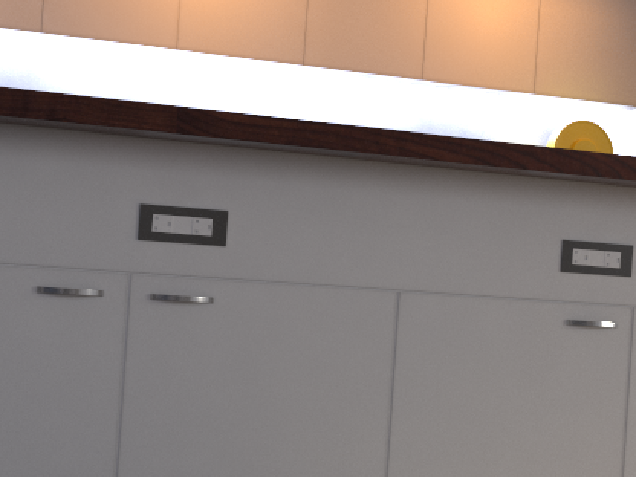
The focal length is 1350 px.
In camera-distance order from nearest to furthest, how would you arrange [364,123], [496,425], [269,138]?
[269,138] → [496,425] → [364,123]

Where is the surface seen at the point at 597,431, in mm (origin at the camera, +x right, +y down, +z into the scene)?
(582, 405, 2780)

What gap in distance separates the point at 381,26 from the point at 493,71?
1.63 ft

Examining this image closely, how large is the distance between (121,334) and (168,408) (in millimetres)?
166

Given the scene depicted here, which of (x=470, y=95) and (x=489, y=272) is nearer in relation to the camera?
(x=489, y=272)

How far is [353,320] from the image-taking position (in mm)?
2678

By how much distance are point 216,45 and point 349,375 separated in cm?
287

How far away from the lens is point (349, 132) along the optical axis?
2.56 m

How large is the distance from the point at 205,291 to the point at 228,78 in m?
3.05

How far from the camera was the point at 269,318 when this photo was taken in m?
2.64

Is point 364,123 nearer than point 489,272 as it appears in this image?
No

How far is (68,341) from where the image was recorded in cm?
256

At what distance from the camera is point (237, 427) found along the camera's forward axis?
2625 mm

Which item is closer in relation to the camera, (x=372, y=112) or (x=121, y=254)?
(x=121, y=254)

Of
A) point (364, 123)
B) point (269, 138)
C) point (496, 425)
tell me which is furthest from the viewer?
point (364, 123)

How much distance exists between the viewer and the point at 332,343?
2668 millimetres

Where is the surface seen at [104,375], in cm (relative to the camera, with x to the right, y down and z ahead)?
(-39, 25, 258)

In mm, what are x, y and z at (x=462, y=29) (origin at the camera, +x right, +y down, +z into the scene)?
(589, -853, 5541)

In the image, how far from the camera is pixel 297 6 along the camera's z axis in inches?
212

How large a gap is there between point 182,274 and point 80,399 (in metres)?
0.30

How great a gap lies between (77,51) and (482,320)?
3.12 metres

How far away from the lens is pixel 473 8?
555 cm

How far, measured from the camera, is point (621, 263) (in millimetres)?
2801
